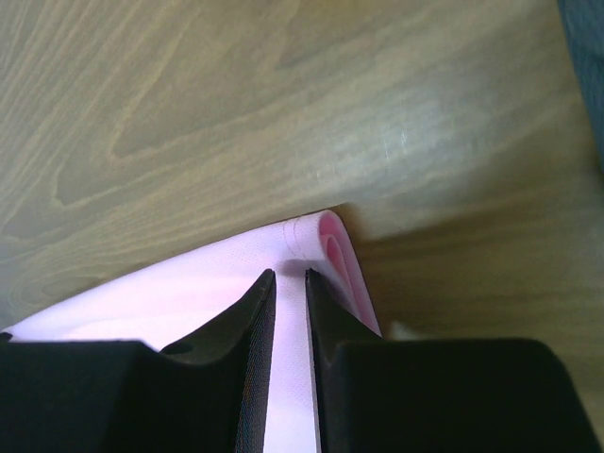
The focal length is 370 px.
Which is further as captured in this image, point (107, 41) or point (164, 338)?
point (164, 338)

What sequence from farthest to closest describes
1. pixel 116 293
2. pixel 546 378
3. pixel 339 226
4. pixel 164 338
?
pixel 116 293 > pixel 164 338 > pixel 339 226 > pixel 546 378

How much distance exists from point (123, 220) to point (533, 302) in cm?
22.2

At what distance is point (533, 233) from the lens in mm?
100

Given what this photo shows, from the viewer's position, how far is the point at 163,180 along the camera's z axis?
7.61 inches

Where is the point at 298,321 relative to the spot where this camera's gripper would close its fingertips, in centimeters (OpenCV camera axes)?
(0.3, 2.1, 1.4)

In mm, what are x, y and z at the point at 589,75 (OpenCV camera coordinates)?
(64, -35, 83)

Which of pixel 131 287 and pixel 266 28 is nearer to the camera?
pixel 266 28

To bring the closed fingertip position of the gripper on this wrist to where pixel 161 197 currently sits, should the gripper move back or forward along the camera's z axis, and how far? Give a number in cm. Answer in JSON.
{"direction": "forward", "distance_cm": 5.0}

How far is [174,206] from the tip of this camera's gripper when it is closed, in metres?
0.083

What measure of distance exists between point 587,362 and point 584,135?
62 mm

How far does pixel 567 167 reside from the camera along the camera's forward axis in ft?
0.298

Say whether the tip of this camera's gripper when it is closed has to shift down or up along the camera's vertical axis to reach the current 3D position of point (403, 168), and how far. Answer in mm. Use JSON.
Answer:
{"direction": "up", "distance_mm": 38}

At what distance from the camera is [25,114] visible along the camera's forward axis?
27.2cm

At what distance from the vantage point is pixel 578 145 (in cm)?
8.8

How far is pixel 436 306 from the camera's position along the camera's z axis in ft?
0.405

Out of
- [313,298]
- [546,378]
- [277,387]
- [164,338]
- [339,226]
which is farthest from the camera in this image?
[164,338]

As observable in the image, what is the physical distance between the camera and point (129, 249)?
0.784ft

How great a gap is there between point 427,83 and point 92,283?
0.961 ft

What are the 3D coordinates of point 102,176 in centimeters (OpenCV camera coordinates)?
(-12.7, -3.2, 23.1)

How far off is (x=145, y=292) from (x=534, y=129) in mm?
228

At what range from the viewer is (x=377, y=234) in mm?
129

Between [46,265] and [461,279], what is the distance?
0.377m

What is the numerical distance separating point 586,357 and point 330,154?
97 millimetres

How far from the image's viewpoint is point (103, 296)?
0.281 meters

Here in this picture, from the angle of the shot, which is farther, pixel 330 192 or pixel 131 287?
pixel 131 287

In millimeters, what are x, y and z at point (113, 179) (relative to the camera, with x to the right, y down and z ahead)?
(-116, -30, 224)
